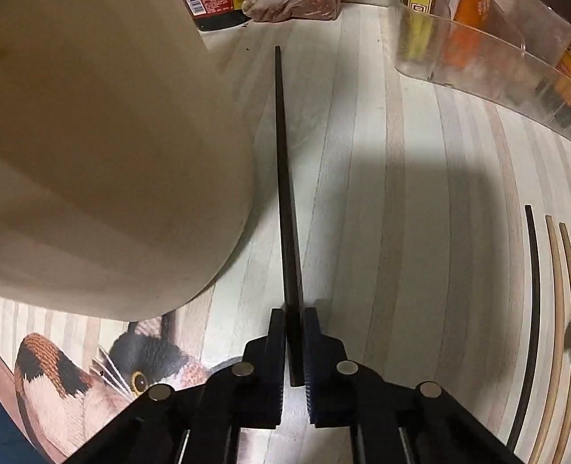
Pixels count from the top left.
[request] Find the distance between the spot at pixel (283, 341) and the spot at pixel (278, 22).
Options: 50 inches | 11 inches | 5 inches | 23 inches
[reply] 11 inches
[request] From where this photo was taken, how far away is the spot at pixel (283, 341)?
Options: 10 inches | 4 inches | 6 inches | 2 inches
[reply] 4 inches
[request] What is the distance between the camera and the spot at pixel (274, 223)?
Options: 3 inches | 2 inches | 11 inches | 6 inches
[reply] 6 inches
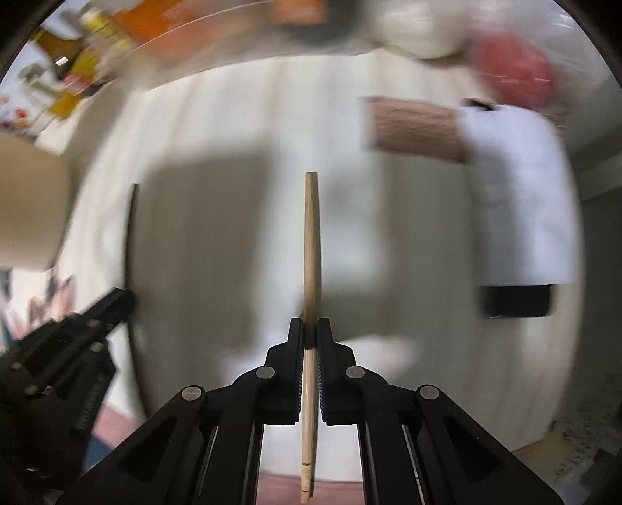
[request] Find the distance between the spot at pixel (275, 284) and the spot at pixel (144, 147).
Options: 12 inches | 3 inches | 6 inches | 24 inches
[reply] 6 inches
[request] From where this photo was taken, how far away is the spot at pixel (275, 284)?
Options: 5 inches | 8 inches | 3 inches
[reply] 5 inches
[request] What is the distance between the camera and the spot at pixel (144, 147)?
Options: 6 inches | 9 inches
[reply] 6 inches
